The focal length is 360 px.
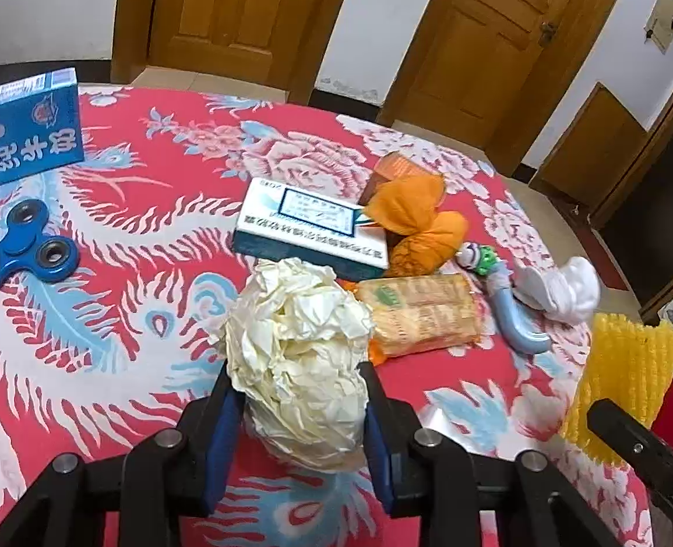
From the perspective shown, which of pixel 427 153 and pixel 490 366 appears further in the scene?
pixel 427 153

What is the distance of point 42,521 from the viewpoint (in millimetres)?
39

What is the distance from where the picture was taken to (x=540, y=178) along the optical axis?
2042mm

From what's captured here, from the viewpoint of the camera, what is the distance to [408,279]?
20.0cm

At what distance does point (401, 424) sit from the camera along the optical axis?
8.5 cm

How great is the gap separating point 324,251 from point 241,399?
109 mm

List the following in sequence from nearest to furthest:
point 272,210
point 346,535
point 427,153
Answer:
point 346,535, point 272,210, point 427,153

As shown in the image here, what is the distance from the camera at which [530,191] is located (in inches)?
80.66

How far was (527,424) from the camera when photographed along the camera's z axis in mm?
188

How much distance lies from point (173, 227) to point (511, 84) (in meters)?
2.265

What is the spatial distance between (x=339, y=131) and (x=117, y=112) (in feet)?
0.709

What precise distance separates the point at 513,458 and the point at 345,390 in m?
0.148

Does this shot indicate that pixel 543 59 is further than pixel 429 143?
Yes

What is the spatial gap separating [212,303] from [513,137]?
2.249 metres

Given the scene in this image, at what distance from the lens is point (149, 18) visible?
126.4 centimetres

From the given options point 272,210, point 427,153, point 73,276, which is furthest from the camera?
point 427,153

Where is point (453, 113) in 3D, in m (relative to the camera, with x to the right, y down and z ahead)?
(0.717, -0.950, 1.920)

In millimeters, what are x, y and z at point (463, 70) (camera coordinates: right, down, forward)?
(738, -1132, 1697)

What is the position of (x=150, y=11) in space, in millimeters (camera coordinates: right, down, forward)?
(-879, -1308, 1237)

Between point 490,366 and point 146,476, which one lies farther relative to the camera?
point 490,366

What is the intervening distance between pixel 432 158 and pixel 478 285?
7.15 inches

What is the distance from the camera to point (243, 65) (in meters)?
1.562

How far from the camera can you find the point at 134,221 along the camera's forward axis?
0.186 m
